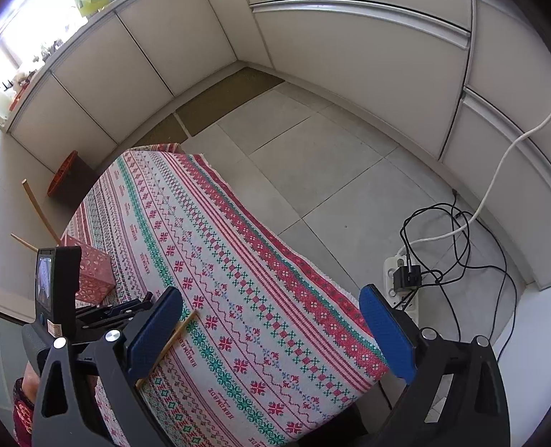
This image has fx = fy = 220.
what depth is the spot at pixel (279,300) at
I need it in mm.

204mm

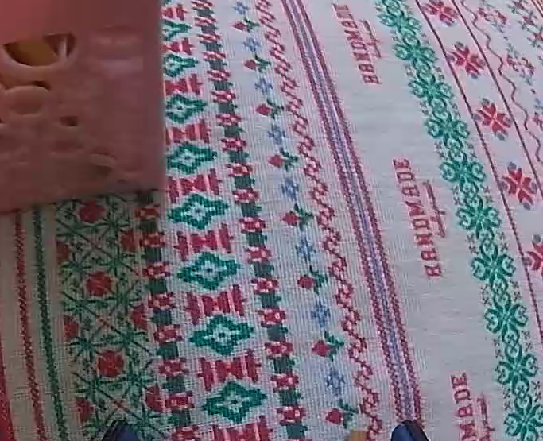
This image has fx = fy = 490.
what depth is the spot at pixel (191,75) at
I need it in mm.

157mm

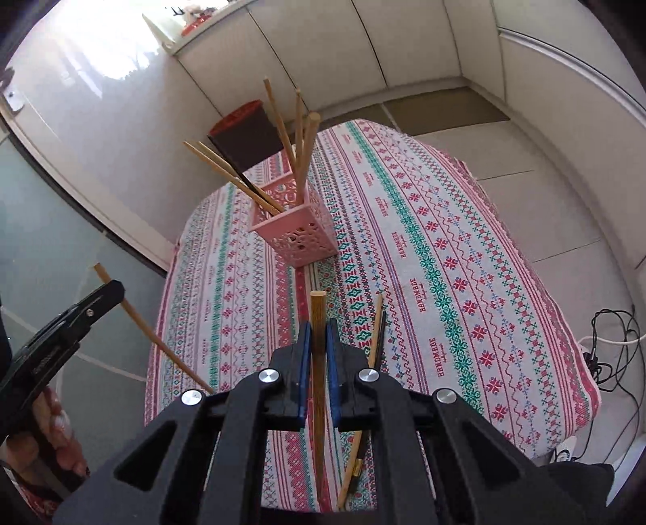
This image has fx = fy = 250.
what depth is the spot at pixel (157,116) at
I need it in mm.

627mm

